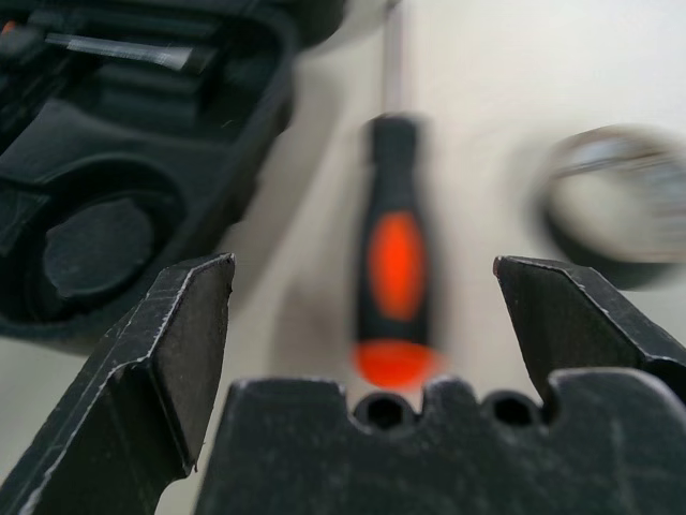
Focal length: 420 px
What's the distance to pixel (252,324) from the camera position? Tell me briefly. Estimated at 5.1 inches.
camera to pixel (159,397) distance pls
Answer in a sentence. It's about 2.4 inches away.
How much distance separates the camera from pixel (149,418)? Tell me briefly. Estimated at 2.4 inches.
